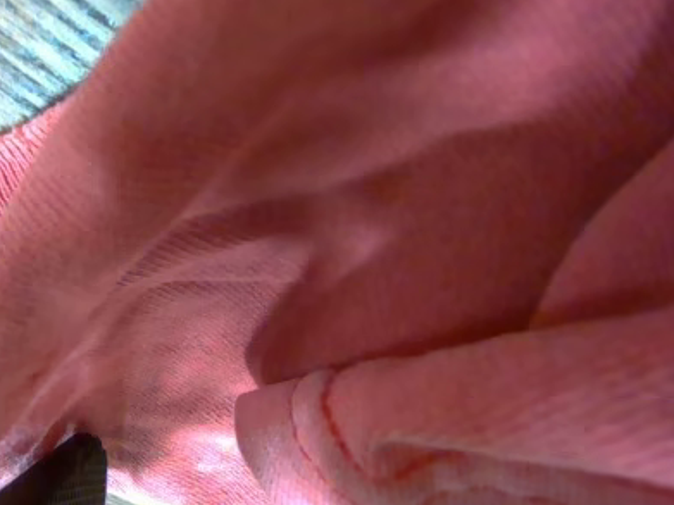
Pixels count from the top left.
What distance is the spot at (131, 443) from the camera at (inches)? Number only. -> 3.7
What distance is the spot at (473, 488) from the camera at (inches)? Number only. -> 2.7
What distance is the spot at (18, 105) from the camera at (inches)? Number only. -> 2.5
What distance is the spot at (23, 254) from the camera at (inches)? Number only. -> 2.4
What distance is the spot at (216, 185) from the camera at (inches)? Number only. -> 2.5
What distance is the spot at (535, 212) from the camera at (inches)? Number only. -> 2.6
